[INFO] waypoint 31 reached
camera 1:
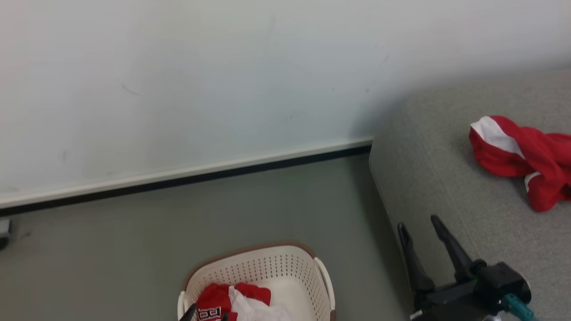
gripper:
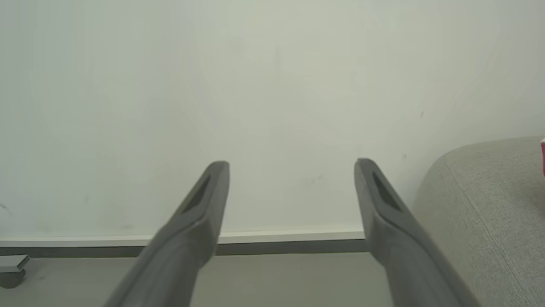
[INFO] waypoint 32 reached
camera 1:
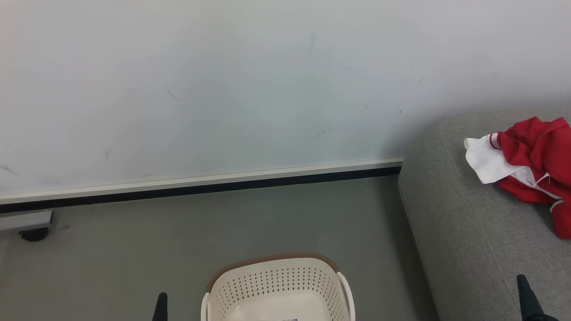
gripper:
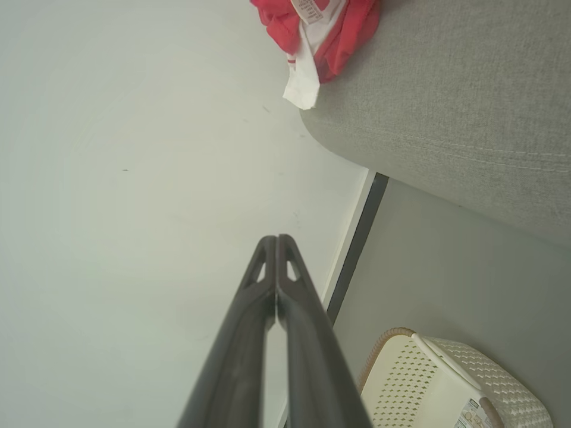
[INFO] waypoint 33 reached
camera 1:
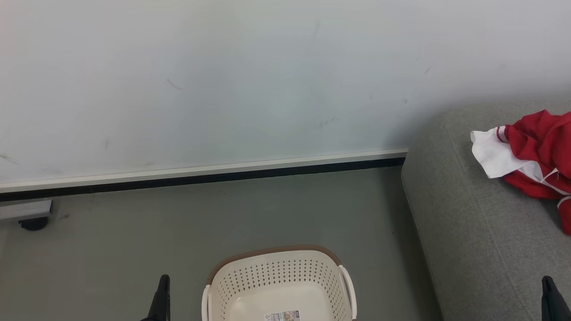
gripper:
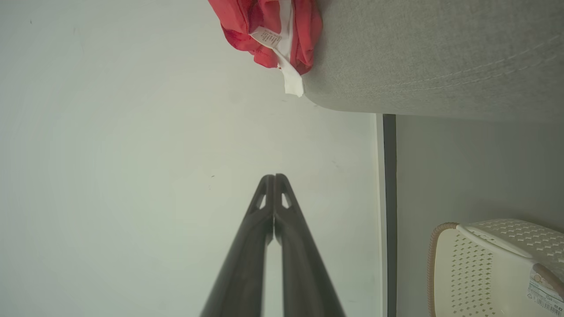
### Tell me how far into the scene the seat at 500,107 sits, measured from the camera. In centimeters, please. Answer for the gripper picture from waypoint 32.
15.9

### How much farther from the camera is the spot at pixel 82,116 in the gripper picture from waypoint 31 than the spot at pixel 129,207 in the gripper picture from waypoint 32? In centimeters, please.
11.9

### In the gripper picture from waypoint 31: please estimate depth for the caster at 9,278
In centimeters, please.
80.0

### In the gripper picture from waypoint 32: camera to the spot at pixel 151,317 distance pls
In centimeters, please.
65.0

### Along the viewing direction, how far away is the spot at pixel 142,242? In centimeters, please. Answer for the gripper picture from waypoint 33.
62.6

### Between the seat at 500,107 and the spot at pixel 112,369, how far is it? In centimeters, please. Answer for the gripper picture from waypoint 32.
84.8

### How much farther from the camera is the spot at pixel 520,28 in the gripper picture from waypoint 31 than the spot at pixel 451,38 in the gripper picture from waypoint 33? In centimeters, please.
34.9

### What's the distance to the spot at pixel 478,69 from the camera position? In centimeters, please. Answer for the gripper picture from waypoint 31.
50.8

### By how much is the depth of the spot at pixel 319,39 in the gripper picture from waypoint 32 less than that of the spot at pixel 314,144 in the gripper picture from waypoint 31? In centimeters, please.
35.7

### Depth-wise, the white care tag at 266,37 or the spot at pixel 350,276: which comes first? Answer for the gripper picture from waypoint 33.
white care tag at 266,37

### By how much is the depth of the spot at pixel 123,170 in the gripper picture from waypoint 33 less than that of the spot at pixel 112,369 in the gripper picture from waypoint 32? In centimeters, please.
9.3

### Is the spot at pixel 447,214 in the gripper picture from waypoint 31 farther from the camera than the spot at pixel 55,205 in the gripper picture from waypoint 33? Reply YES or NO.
NO.

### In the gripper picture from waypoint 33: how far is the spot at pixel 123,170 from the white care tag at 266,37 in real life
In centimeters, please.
54.5

